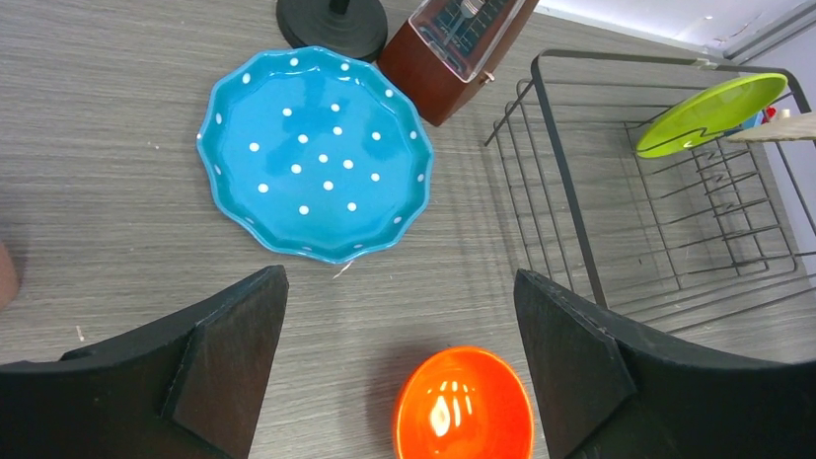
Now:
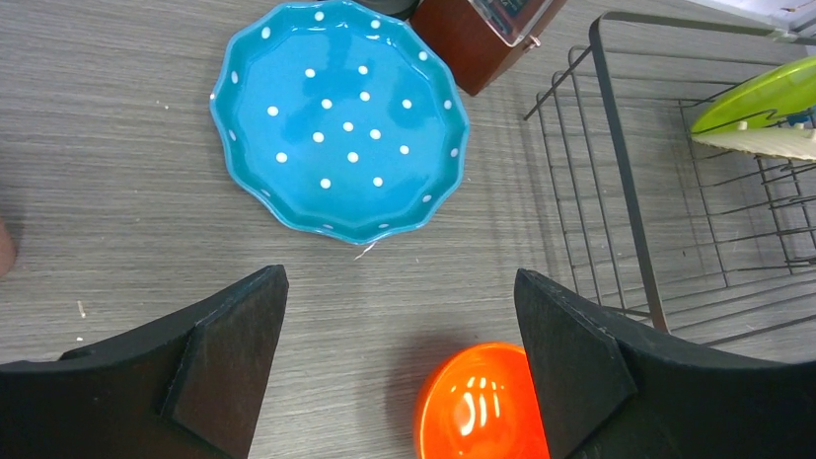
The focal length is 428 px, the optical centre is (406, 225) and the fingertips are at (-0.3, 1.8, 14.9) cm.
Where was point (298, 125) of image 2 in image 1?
[277, 159]
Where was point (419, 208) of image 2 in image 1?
[391, 229]
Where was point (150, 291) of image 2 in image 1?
[144, 314]
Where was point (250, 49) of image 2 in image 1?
[232, 93]
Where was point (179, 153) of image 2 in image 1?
[169, 188]
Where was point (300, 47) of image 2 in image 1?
[278, 90]
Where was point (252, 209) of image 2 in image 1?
[237, 235]
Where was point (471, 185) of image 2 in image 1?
[438, 206]
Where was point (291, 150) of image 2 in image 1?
[272, 181]
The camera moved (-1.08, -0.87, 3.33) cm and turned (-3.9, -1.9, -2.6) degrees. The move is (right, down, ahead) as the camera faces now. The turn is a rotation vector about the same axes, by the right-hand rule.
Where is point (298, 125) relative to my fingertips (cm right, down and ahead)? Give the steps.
Match in image 1: (277, 159)
Lens distortion: small
Without the rotation = (277, 159) rotated by (3.9, 1.9, 2.6) degrees = (295, 124)
Parallax in x = 295 − 298 = -3 px, too small to triangulate
Depth by eye ≈ 32.2 cm
Right of the camera = (x − centre x) × depth ÷ focal length = (298 − 406) × 32.2 ÷ 428 = -8.1 cm
Down from the camera = (y − centre y) × depth ÷ focal length = (125 − 225) × 32.2 ÷ 428 = -7.5 cm
From the fingertips = (right, down, depth) − fingertips = (-8.1, -7.5, 32.2) − (-0.3, 1.8, 14.9) = (-7.8, -9.3, 17.3) cm
Would closing now pinch that exact spot? no
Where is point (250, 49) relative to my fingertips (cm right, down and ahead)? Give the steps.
Match in image 1: (232, 93)
Lens distortion: small
Without the rotation = (232, 93) rotated by (3.9, 1.9, 2.6) degrees = (251, 55)
Parallax in y = 55 − 49 = 6 px, too small to triangulate
Depth by eye ≈ 31.3 cm
Right of the camera = (x − centre x) × depth ÷ focal length = (250 − 406) × 31.3 ÷ 428 = -11.4 cm
Down from the camera = (y − centre y) × depth ÷ focal length = (49 − 225) × 31.3 ÷ 428 = -12.9 cm
From the fingertips = (right, down, depth) − fingertips = (-11.4, -12.9, 31.3) − (-0.3, 1.8, 14.9) = (-11.1, -14.7, 16.4) cm
Would closing now pinch that exact spot? no
